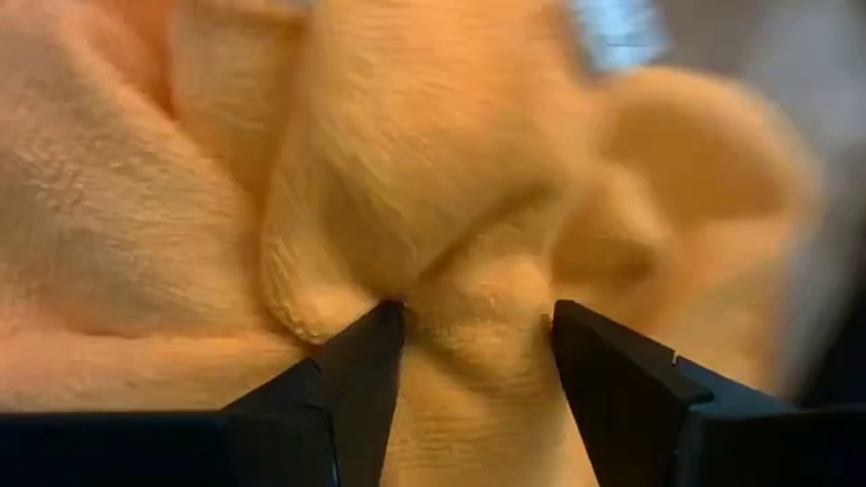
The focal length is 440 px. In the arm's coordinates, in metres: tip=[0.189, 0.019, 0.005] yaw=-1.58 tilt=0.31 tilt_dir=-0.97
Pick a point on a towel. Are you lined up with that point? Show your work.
Towel: at (287, 161)
Where the gripper would land: (482, 319)
Error right in the picture ~ -0.043 m
Error up in the picture ~ 0.039 m
Picture right, in the arm's axes = (cos(yaw), sin(yaw)) = (cos(-1.58), sin(-1.58)) = (-0.009, -1.000)
Picture up, in the arm's axes = (-sin(yaw), cos(yaw)) = (1.000, -0.009)
Move = error right * picture right + error up * picture up = -0.043 * (-0.009, -1.000) + 0.039 * (1.000, -0.009) = (0.039, 0.043) m
New position = tip + move = (0.189, 0.019) + (0.039, 0.043) = (0.228, 0.062) m
Distance to move = sqrt(0.039**2 + 0.043**2) = 0.058 m
Lined up (within 0.02 m)? 0.058 >= 0.02, so no
